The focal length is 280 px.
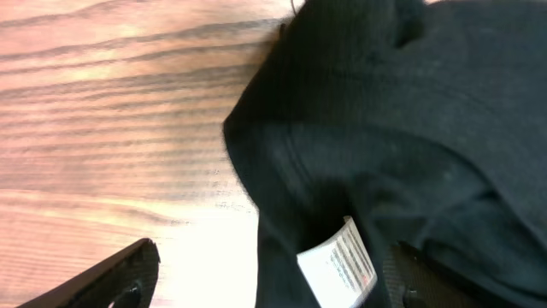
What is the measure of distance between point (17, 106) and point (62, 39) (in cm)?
4.7

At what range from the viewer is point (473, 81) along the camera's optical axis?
15.1 cm

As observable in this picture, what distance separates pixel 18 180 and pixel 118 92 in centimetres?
8.5

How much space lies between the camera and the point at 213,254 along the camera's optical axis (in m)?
0.18

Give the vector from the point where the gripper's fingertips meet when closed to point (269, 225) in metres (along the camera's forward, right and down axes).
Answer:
(0.079, -0.001, 0.011)

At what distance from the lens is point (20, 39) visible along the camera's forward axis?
0.472 feet

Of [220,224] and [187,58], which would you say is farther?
[220,224]

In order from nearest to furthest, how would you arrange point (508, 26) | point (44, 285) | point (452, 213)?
point (508, 26), point (452, 213), point (44, 285)

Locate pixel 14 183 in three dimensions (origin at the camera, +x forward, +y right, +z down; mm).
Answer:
(166, -155, 19)

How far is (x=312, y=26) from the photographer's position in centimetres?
14.6

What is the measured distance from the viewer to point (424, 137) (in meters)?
0.15

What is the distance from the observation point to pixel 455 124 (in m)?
0.15

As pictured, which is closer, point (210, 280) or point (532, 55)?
point (532, 55)

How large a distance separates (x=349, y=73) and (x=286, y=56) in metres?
0.04

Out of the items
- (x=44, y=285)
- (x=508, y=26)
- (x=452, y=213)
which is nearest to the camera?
(x=508, y=26)

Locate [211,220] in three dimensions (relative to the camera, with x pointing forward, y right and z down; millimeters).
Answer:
(175, -38, 43)

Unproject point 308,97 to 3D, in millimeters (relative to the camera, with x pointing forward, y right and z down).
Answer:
(154, 21, -31)

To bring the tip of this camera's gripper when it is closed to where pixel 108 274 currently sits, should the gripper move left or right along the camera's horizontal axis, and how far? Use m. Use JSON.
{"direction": "left", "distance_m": 0.040}

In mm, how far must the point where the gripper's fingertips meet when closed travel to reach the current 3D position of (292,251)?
83

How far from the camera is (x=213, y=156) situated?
164mm

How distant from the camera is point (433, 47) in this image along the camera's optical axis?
14.7 centimetres

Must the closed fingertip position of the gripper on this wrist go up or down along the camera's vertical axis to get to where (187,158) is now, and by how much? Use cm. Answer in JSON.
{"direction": "up", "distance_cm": 3.1}

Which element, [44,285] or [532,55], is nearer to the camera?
[532,55]

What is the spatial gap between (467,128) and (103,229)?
8.95 inches

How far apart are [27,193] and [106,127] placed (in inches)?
2.69

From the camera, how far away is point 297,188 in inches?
6.48

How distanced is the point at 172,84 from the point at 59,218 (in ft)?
0.37
